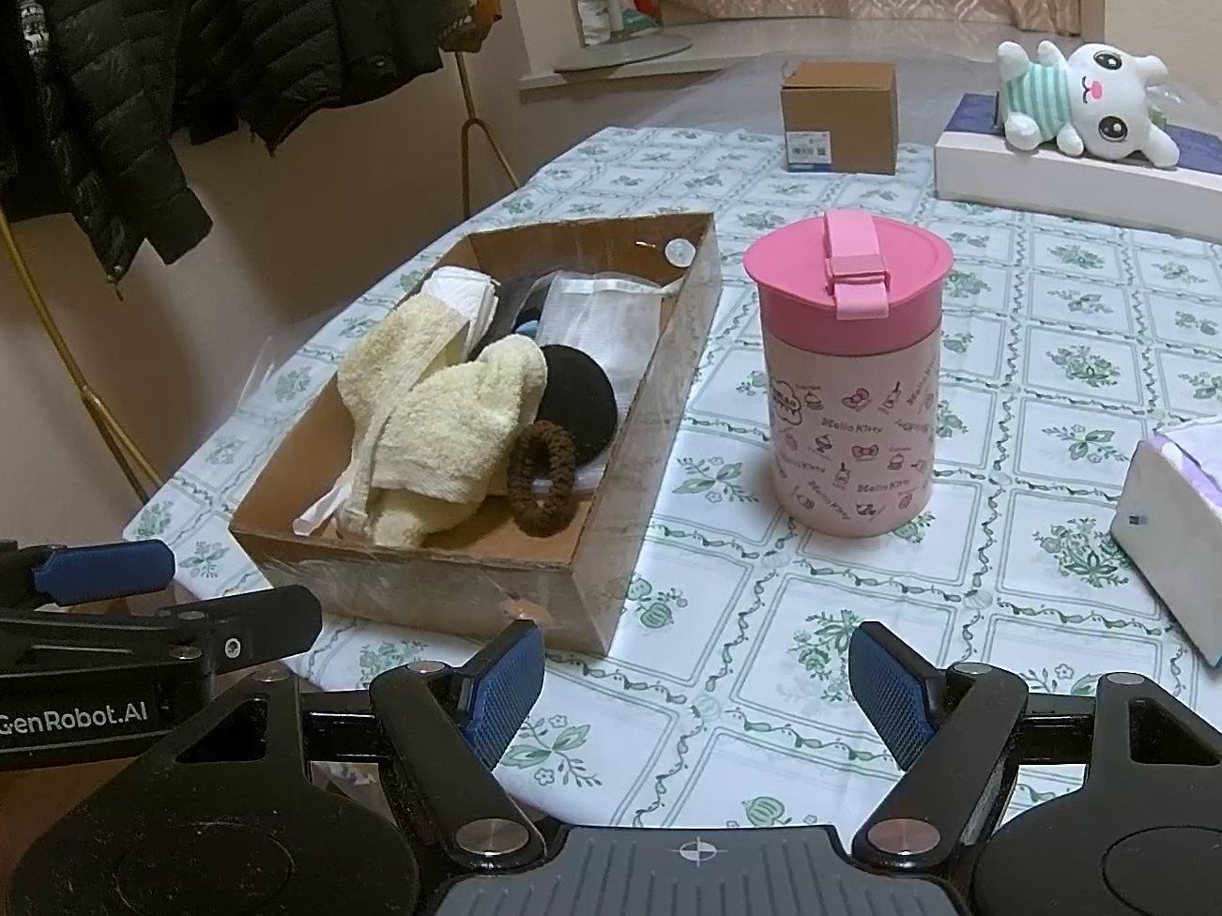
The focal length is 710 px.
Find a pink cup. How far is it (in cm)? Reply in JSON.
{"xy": [851, 284], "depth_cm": 26.0}
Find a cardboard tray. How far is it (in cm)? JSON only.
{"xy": [476, 577], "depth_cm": 28.6}
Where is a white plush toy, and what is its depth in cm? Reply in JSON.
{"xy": [1086, 99], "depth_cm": 52.7}
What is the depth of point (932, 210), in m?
0.62
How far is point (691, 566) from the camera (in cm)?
34.4
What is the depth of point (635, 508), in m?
0.35
